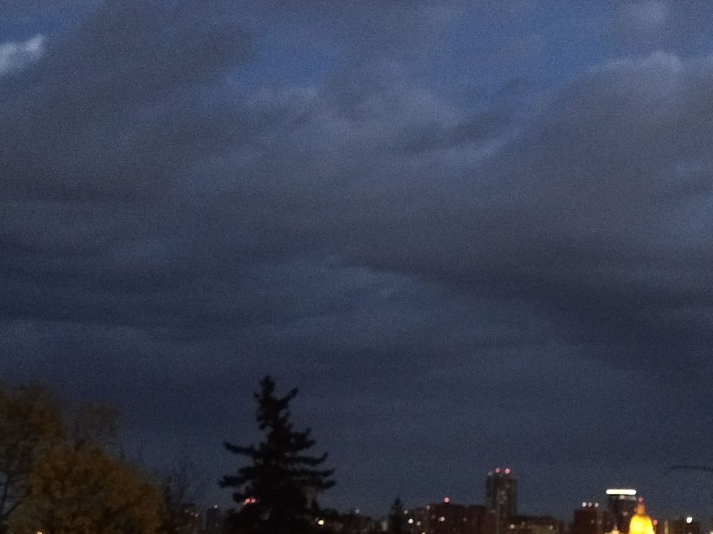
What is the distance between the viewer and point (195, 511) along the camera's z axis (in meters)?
53.7

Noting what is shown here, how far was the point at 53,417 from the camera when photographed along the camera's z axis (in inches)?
956

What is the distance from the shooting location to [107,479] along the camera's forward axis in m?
24.3

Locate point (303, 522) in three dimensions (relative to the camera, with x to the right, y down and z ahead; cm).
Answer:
(-199, 955, 5743)

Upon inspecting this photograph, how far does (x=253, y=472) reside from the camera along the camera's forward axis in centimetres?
5707

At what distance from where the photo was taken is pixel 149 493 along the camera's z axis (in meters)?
24.8

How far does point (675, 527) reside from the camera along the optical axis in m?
58.2

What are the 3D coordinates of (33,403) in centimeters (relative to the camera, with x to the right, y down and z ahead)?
(-511, 216, 2425)

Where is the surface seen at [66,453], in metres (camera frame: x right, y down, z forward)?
(-4.57, 2.94, 24.16)

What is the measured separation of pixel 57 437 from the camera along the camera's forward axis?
24385mm

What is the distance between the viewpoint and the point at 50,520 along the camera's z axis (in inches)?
945

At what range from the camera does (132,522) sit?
2454 centimetres
